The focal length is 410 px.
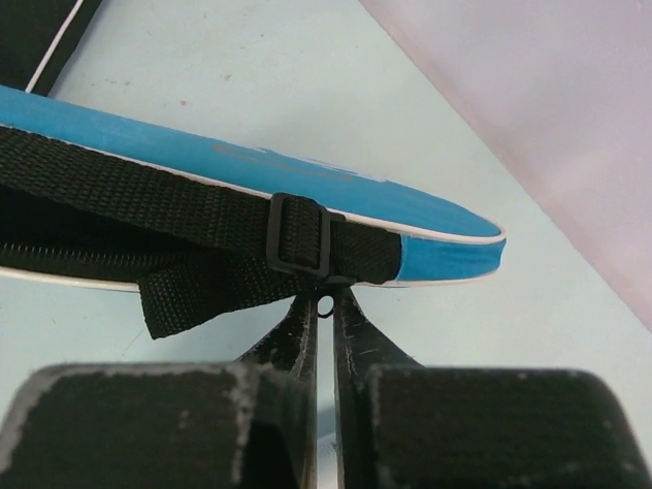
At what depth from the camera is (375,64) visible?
43.7cm

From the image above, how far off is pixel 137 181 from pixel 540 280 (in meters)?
0.412

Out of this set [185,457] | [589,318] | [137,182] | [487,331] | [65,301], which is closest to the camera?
[185,457]

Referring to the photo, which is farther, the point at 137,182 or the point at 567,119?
the point at 567,119

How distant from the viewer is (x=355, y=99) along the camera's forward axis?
41.4 cm

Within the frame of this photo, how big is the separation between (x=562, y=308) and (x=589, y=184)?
131 millimetres

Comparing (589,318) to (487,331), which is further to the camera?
(589,318)

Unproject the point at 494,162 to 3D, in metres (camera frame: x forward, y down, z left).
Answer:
(0.446, -0.091, -0.188)

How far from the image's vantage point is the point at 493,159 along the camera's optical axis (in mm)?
447

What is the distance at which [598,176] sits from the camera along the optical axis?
39.7cm

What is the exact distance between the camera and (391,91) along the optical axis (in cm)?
43.3

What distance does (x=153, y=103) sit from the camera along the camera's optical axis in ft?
1.123

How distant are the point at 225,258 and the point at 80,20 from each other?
32.0cm

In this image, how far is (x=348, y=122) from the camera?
402mm

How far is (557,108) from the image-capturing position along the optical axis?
1.267 ft

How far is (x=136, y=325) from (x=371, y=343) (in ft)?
0.817

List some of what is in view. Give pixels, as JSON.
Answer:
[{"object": "blue cover", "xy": [438, 220]}, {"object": "small zipper pull ring", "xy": [325, 305]}]

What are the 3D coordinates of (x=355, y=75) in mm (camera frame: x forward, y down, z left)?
(423, -177, -31)
